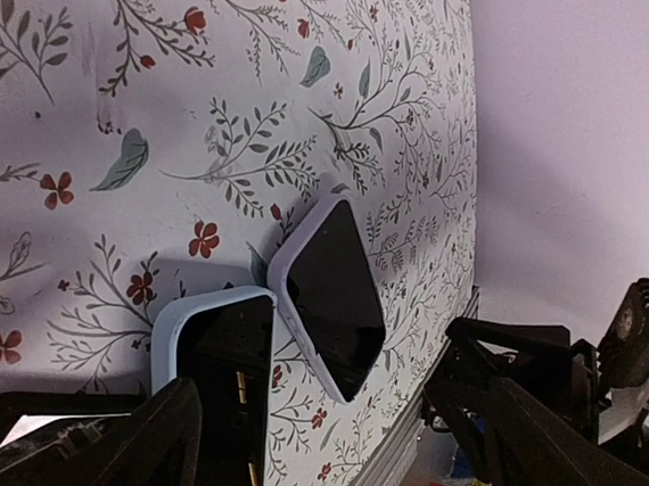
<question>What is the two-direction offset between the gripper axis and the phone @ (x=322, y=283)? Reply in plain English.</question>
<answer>Go 0.011 metres left and 0.046 metres down.</answer>
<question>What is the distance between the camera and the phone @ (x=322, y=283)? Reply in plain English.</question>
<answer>0.218 metres, roughly.</answer>
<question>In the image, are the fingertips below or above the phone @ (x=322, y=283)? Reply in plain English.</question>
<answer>The fingertips appear below the phone @ (x=322, y=283) in the image.</answer>
